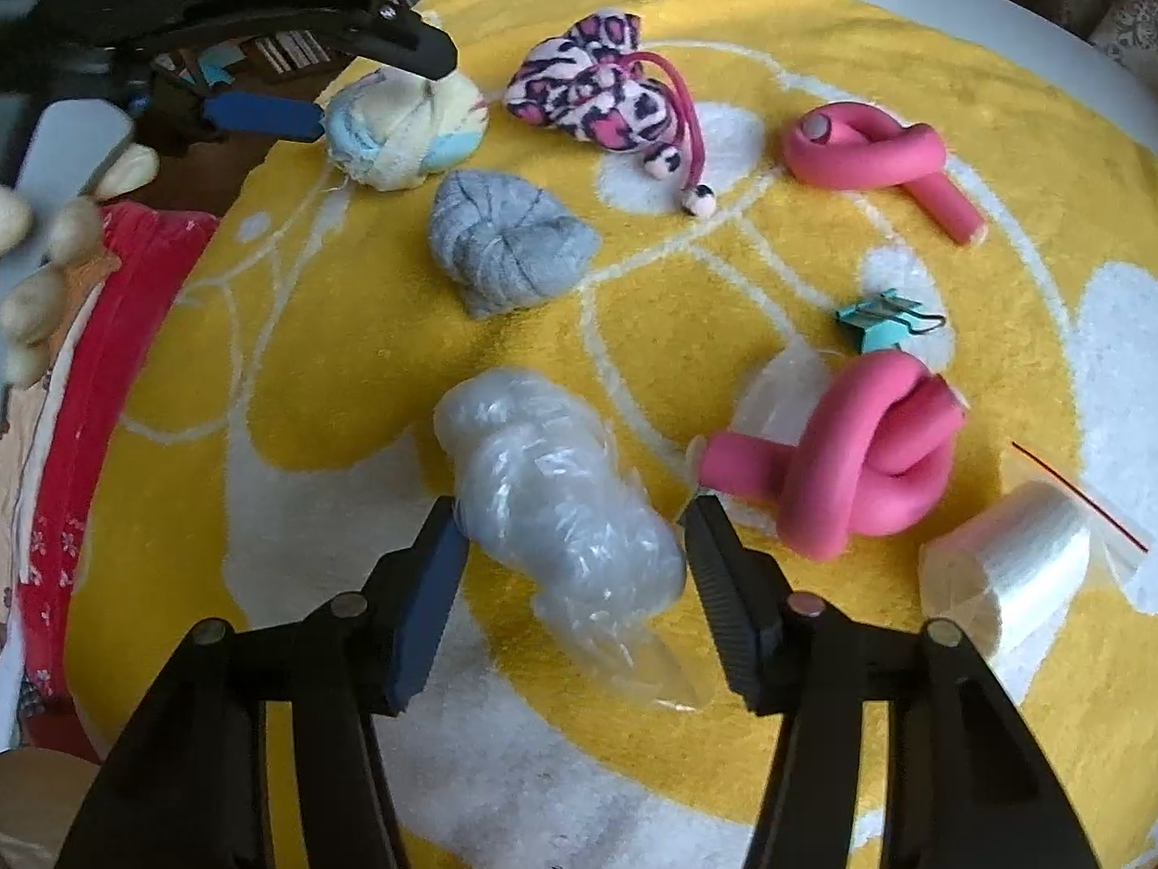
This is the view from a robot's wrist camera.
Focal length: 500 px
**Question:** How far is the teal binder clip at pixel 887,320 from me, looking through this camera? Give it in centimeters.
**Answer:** 12.5 centimeters

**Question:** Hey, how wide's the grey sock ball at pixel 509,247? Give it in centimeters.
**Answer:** 4.2 centimeters

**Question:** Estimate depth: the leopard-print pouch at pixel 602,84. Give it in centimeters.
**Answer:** 16.1 centimeters

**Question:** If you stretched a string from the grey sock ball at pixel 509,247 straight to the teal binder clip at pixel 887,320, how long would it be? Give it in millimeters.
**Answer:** 112 millimeters

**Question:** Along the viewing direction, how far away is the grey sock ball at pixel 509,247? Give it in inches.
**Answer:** 5.3 inches

